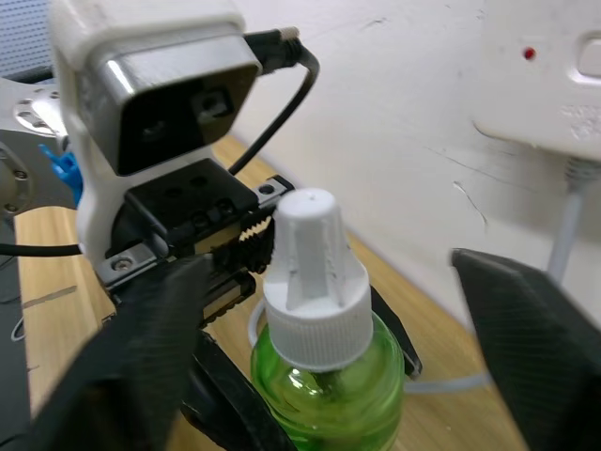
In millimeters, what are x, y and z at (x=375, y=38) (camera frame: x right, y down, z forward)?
(56, -141, 271)

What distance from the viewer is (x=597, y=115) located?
131 mm

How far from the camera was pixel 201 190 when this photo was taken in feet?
0.406

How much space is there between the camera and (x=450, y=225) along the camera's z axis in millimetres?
268

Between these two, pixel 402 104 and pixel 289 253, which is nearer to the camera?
pixel 289 253

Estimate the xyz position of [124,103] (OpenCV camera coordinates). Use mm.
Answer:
(-37, -26, 76)

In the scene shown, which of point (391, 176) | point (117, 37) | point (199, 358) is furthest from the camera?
point (391, 176)

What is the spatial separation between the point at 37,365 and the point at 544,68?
386mm

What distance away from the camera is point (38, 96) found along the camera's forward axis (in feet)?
0.578

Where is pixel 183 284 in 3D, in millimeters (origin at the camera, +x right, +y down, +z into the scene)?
(-27, 14, 85)

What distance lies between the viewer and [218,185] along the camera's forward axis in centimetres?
12.6

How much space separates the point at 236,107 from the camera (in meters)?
0.104

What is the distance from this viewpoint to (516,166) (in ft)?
0.678

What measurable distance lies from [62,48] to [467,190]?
0.762 feet

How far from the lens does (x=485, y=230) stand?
241 mm

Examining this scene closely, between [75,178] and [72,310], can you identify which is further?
[72,310]

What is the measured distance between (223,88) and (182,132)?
17 mm

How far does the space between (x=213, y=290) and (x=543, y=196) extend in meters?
0.183

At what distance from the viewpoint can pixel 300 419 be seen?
0.108 m

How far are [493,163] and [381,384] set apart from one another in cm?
16.8

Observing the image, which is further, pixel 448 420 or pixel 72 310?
pixel 72 310

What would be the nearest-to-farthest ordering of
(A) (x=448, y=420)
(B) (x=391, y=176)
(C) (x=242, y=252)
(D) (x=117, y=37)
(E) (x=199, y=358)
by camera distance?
(D) (x=117, y=37) < (E) (x=199, y=358) < (C) (x=242, y=252) < (A) (x=448, y=420) < (B) (x=391, y=176)

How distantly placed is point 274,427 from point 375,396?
32 millimetres
